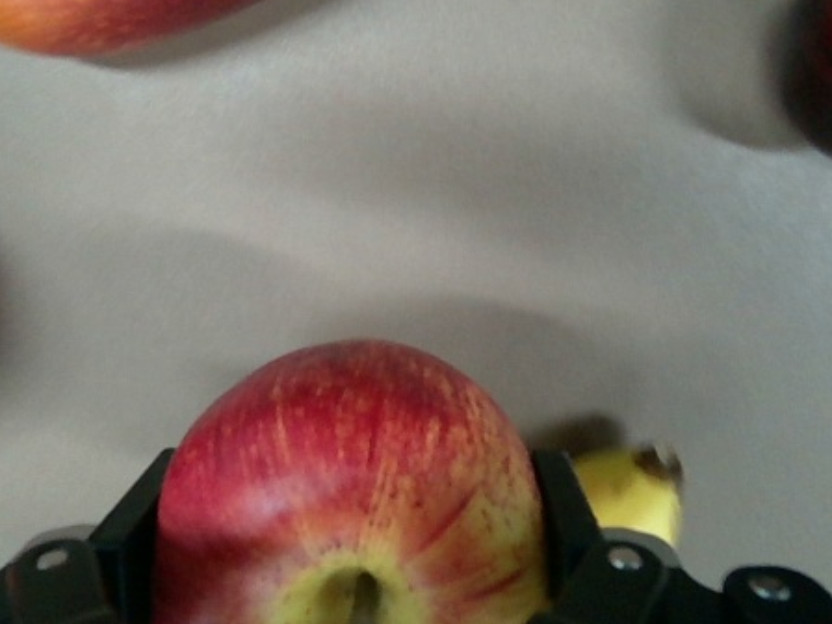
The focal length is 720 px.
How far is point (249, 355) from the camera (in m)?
0.214
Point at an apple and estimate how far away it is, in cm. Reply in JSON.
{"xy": [350, 509], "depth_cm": 11.1}
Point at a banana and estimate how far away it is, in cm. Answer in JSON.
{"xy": [630, 481], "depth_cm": 19.4}
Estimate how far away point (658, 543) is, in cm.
13.1
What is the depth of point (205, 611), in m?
0.112
